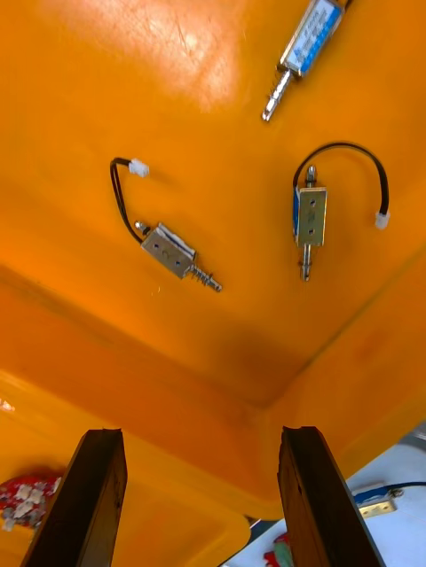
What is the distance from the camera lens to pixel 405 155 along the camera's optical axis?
17.7cm

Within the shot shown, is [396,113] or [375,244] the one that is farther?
[375,244]

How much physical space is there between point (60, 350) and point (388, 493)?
25.7 centimetres

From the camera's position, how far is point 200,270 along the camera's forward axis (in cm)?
20.5

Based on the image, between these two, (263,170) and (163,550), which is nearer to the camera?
(263,170)

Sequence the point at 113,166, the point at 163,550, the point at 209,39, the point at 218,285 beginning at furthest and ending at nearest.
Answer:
1. the point at 163,550
2. the point at 218,285
3. the point at 113,166
4. the point at 209,39

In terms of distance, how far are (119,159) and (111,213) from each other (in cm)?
3.2

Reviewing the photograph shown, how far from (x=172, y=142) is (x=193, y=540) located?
0.827ft

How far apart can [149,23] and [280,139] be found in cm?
8.3

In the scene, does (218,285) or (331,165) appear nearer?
(331,165)

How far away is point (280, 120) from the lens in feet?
0.573

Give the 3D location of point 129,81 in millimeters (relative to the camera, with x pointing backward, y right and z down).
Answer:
(-172, -37, -96)

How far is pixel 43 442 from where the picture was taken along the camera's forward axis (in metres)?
0.278

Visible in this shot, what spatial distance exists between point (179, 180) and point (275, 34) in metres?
0.082

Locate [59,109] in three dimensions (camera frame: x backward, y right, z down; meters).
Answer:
(-0.179, -0.075, -0.086)

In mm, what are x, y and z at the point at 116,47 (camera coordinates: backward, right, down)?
(-167, -42, -110)

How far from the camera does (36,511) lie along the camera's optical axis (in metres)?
0.299

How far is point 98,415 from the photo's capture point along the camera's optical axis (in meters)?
0.178

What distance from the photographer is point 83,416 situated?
0.176m

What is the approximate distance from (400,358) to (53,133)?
0.700 ft

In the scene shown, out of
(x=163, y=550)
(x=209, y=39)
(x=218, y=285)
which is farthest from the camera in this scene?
(x=163, y=550)

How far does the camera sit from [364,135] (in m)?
0.174

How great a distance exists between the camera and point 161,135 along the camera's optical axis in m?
0.181
